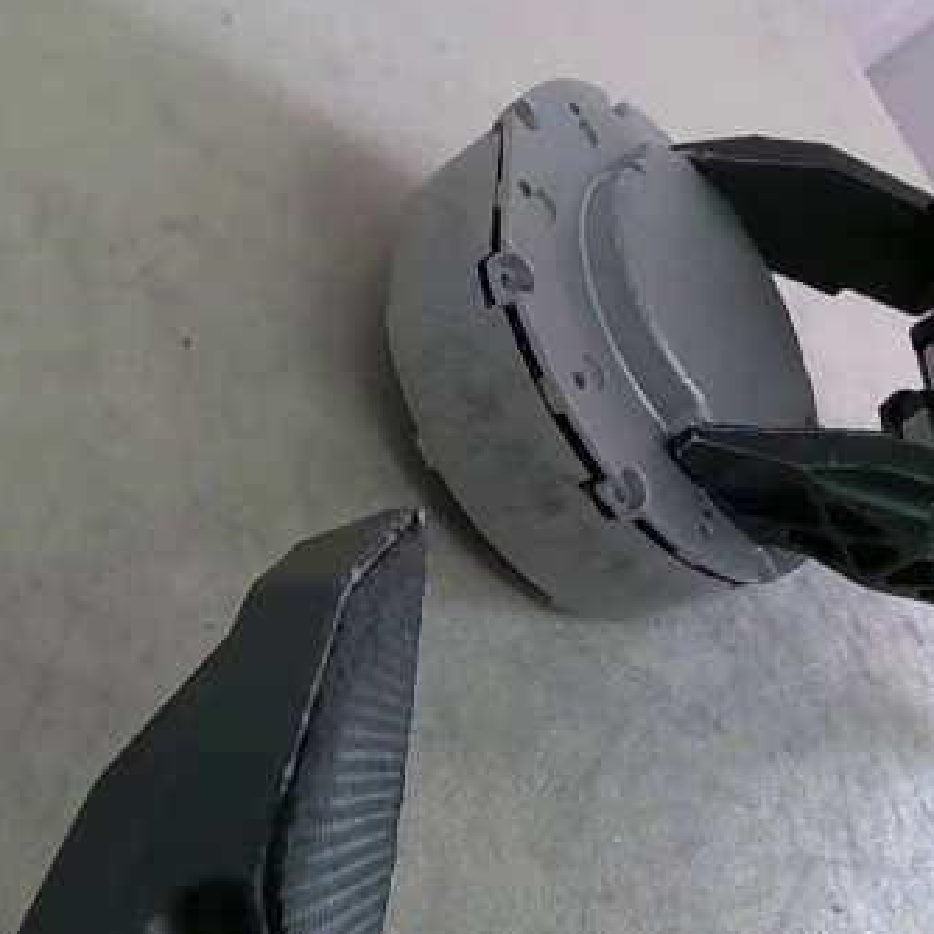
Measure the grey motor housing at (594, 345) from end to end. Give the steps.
Real span ≈ 8.7 cm
Endpoints: (523, 95), (669, 606)
Span in pixels = √((669 - 523)² + (606 - 95)²) = 531 px
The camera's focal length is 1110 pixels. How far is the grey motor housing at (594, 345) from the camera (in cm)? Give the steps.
Distance = focal length × real span / span in pixels = 1110 × 8.7 / 531 = 18.2 cm
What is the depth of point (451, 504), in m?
0.173
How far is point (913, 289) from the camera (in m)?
0.225
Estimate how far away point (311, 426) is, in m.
0.163
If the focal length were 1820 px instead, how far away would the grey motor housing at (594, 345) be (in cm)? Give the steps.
Distance = focal length × real span / span in pixels = 1820 × 8.7 / 531 = 29.8 cm
